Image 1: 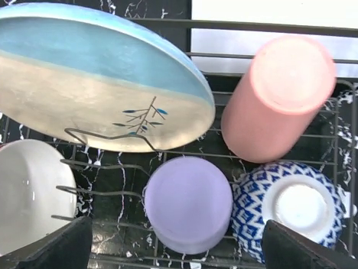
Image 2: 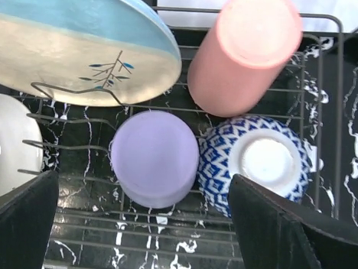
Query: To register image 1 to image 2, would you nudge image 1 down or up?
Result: up
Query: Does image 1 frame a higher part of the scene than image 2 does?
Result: yes
